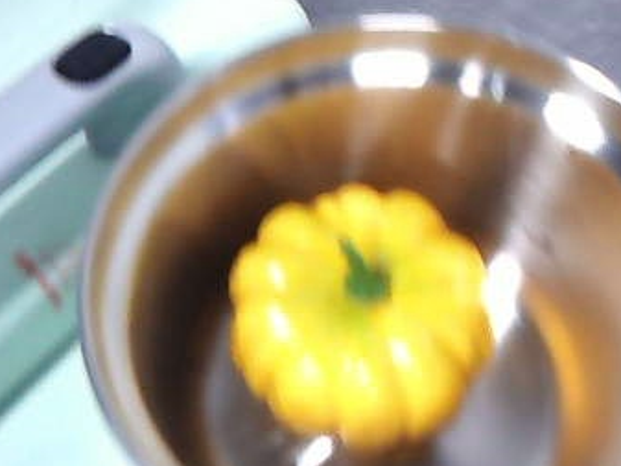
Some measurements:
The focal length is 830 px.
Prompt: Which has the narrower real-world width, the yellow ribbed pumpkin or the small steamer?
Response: The yellow ribbed pumpkin.

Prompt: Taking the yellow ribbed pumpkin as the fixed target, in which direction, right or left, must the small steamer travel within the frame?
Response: Left.

